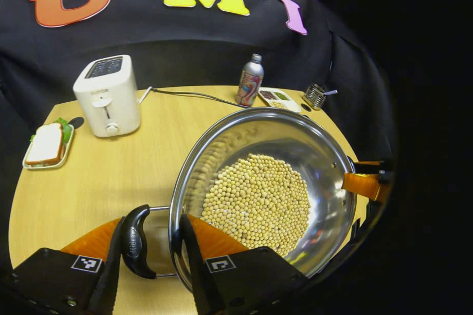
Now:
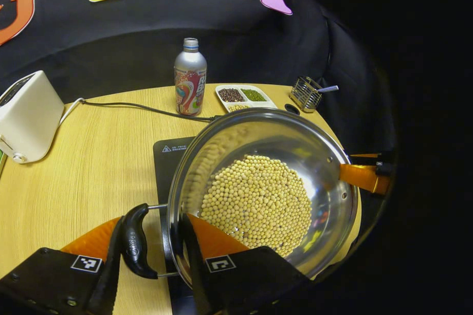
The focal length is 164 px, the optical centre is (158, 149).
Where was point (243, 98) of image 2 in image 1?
[275, 97]
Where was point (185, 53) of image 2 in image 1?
[252, 63]
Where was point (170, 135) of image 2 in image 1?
hidden
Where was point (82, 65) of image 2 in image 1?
[149, 59]
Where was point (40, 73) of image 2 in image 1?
[127, 56]
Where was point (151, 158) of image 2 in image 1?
hidden
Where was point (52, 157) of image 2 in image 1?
[144, 130]
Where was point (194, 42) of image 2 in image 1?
[258, 57]
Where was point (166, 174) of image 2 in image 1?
hidden
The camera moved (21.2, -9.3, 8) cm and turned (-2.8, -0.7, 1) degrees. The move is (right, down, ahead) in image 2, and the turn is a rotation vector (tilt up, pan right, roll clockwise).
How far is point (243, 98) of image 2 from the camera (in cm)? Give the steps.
In image 1: (275, 97)
Lens distortion: too large to triangulate
Depth by eye ≈ 35.8 cm
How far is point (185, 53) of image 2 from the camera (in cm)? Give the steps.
In image 1: (252, 63)
Lens distortion: too large to triangulate
Depth by eye ≈ 24.2 cm
